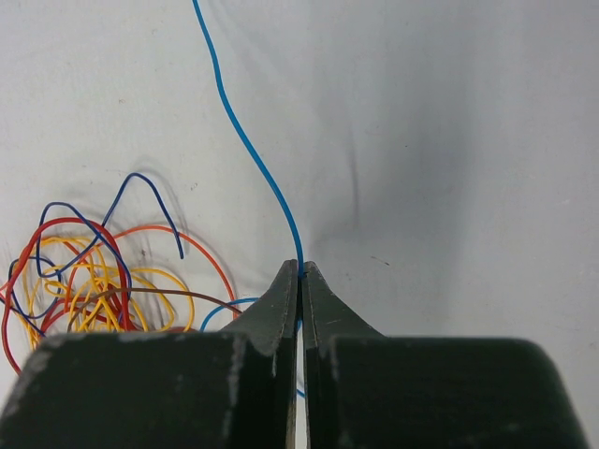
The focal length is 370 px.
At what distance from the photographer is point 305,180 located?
16.0 cm

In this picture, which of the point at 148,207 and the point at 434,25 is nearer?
the point at 434,25

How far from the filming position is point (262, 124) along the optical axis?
0.537 feet

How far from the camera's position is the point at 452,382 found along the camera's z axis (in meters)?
0.031

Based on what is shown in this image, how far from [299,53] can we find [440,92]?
0.193 ft

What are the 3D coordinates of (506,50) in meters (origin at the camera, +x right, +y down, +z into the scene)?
(0.066, -0.057, 0.118)

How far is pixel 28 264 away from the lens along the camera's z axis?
27.9cm

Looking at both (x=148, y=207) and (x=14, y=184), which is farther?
(x=14, y=184)

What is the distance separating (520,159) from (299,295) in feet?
0.285

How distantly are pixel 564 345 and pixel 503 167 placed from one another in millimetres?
67

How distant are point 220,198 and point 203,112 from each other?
0.042 meters

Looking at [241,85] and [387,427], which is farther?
[241,85]

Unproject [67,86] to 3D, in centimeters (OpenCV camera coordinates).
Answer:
(-14.2, -8.5, 21.8)

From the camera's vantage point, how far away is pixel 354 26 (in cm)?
13.8

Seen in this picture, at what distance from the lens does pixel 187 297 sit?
20.7cm

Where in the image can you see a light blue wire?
[255,158]

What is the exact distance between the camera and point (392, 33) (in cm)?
13.2

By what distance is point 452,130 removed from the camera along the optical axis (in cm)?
13.0
